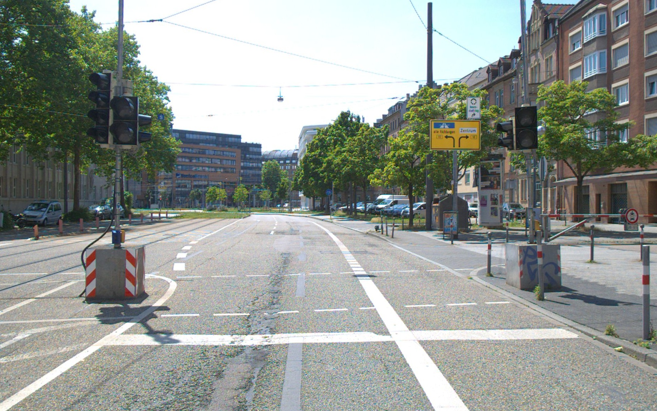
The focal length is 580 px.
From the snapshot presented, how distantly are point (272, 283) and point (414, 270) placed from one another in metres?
3.65

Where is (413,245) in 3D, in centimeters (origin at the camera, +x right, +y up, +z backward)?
(329, -147, -2253)

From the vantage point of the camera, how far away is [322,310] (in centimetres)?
842

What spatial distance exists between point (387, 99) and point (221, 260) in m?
18.6

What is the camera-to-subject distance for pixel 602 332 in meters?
6.89

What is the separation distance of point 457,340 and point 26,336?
5.01m

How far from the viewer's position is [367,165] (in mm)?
54999

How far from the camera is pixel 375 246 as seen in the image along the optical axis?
21.6m

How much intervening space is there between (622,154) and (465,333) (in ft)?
80.3

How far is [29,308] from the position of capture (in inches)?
341

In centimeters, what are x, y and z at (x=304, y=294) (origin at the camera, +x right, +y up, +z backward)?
(-41, -145, -996)

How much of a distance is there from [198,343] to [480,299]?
491cm

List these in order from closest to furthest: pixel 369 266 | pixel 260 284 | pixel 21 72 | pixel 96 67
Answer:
pixel 260 284 < pixel 369 266 < pixel 21 72 < pixel 96 67

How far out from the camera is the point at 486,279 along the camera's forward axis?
11792 millimetres

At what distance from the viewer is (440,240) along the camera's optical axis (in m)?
24.7

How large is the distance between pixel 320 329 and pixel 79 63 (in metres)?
33.2

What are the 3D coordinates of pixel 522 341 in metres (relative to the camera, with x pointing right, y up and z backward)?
(2.20, -1.47, -6.62)

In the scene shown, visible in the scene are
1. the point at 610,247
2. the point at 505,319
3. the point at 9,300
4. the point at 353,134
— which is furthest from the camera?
the point at 353,134

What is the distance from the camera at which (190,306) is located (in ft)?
29.2

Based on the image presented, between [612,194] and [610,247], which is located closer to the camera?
[610,247]

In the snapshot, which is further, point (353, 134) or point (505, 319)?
point (353, 134)

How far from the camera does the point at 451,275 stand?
1253cm

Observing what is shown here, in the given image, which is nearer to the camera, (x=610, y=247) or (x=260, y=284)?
(x=260, y=284)
